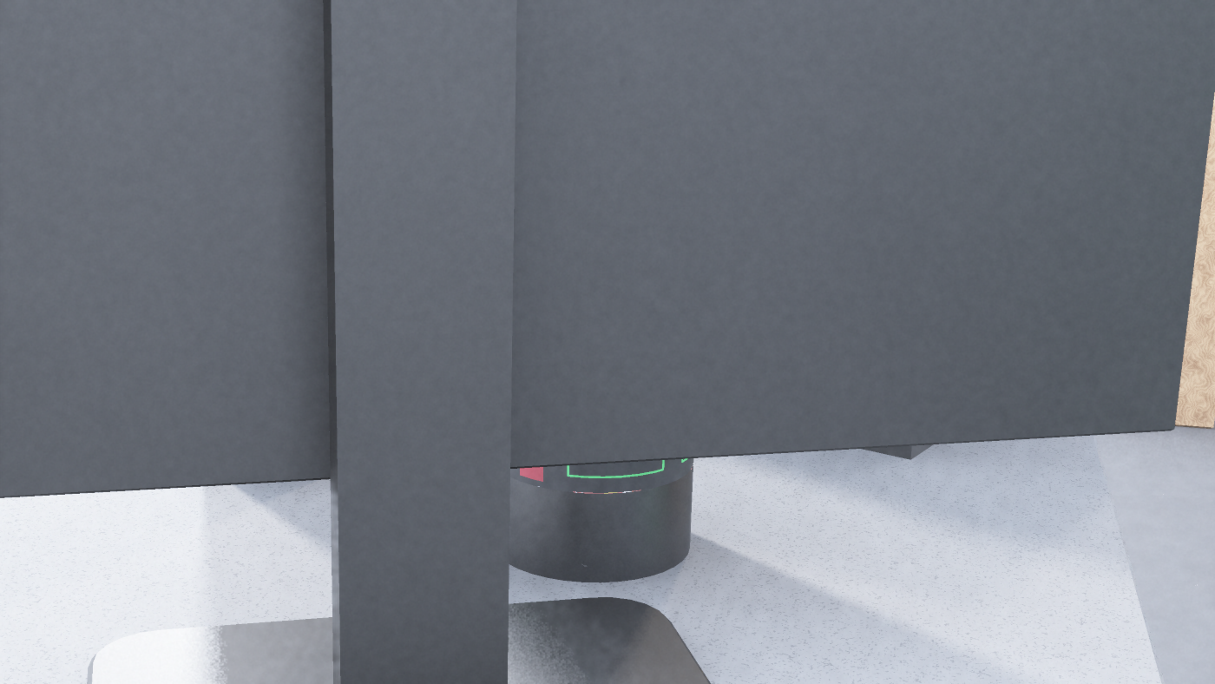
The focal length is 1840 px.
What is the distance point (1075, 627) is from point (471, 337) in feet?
1.02

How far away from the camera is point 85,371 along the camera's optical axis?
0.57 m

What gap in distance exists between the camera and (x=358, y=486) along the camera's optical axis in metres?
0.58

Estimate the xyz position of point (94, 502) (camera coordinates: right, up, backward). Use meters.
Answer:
(-0.236, -0.074, -0.848)

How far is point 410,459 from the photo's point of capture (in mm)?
580

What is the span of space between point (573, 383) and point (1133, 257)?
206 millimetres

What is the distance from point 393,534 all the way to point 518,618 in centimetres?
14.1

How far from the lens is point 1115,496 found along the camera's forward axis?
2611 mm

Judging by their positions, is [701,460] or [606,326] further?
[701,460]

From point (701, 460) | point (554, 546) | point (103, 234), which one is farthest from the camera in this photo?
point (701, 460)

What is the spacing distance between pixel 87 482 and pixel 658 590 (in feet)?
0.88

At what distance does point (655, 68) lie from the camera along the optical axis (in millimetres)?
592

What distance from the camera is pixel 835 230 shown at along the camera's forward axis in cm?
62.2

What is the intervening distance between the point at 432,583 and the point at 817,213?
0.582 feet

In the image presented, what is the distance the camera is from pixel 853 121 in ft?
2.01

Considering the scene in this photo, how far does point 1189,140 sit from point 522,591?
0.32 metres

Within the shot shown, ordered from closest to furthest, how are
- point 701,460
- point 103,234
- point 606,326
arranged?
point 103,234 < point 606,326 < point 701,460

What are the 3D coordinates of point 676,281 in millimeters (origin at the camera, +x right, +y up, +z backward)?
(23, 20, -614)

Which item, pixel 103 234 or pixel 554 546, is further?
pixel 554 546

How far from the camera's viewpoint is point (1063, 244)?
644 millimetres

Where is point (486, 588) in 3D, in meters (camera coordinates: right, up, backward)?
(-0.039, -0.080, -0.599)

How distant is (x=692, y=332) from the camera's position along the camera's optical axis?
0.62 m
